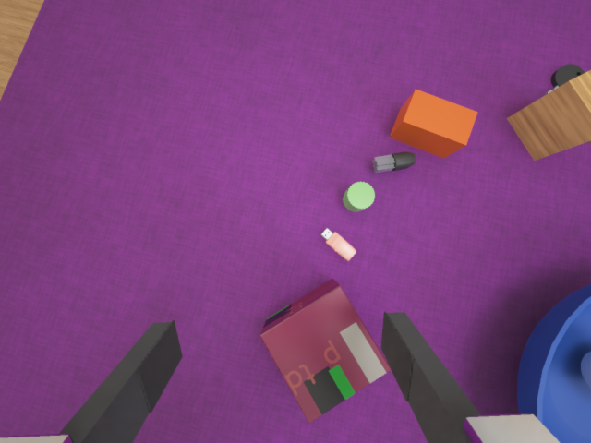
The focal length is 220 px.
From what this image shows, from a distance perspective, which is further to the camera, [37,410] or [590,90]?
[37,410]

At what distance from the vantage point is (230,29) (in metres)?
0.209

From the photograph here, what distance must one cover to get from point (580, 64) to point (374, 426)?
369mm

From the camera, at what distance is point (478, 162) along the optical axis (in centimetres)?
19.3

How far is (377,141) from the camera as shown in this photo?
0.196 meters

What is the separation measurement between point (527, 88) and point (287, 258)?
0.883ft

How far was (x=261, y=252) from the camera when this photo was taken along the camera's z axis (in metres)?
0.186

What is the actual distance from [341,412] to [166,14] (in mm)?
389

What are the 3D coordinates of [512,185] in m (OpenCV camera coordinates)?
(0.190, -0.032, 0.190)

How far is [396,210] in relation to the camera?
189 mm

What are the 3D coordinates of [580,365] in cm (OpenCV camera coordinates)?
(22.3, 11.2, 17.1)

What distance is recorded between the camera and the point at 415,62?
0.204 m

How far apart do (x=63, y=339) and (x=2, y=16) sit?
1.628m

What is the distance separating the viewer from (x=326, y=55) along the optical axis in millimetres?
205

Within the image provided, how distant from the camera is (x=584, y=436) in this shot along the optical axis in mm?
165

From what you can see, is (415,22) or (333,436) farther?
(415,22)

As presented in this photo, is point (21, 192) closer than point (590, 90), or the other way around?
point (590, 90)
